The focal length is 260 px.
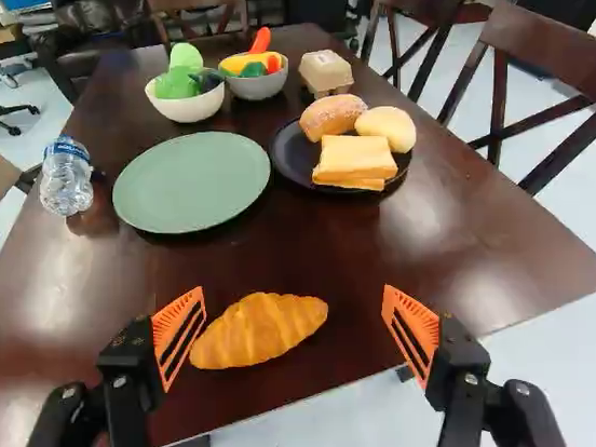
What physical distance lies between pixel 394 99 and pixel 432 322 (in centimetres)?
60.0

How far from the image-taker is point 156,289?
31.3 cm

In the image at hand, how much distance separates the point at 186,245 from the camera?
358mm

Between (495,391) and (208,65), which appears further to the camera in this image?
(208,65)

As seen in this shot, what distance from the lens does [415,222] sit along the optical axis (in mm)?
372

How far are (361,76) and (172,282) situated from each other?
2.198ft

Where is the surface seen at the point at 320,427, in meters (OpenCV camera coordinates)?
(0.070, 0.642, 0.781)

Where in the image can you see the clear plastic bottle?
(67,178)

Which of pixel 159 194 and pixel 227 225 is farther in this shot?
pixel 159 194

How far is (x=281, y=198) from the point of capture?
0.417 metres

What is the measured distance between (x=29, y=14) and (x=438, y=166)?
3.997 metres

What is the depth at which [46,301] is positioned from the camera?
302 millimetres

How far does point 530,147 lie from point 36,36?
359.3 centimetres

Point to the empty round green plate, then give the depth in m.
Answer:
(191, 180), 0.442 m

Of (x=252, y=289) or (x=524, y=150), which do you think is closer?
(x=252, y=289)

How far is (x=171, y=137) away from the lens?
1.780 feet

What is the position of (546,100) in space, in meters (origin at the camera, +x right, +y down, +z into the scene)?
(2.014, -0.991, 2.118)

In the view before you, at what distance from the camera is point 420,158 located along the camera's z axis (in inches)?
18.39

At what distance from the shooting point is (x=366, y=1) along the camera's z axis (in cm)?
336.8
